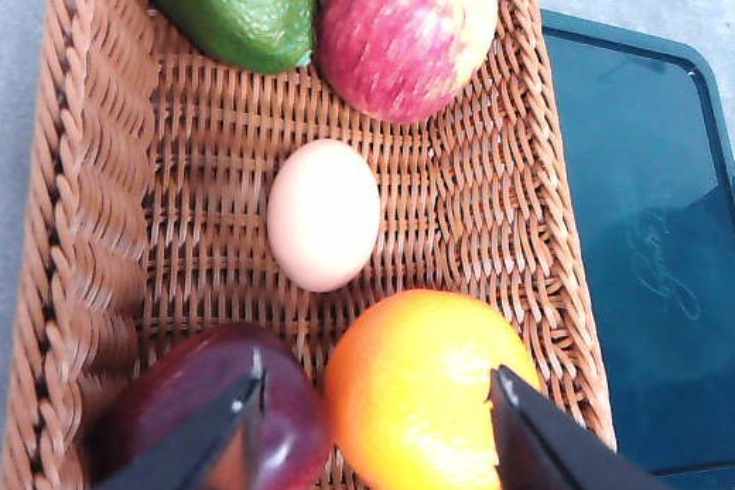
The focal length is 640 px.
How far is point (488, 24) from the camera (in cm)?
26.2
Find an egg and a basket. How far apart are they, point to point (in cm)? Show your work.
Egg: at (325, 196), depth ~ 23.9 cm
Basket: at (159, 151), depth ~ 25.7 cm
Gap in the image plane ~ 7.1 cm
Depth gap = 25.7 - 23.9 = 1.8 cm
Distance = sqrt(gap in the image plane**2 + depth gap**2) = sqrt(7.1**2 + 1.8**2) = 7.3 cm
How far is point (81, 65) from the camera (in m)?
0.200
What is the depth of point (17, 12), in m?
0.262
